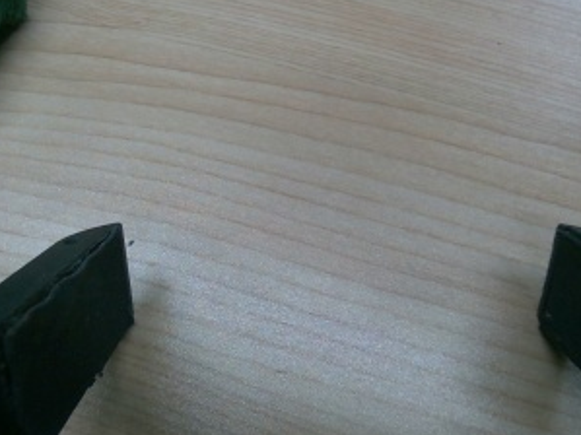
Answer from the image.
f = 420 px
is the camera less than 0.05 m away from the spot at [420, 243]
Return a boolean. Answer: False
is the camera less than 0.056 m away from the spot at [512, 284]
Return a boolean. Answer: False
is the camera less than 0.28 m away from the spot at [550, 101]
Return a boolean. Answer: True
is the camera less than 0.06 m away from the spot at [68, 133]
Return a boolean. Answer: False
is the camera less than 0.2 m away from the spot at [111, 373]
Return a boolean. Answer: True
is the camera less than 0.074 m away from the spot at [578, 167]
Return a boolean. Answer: False
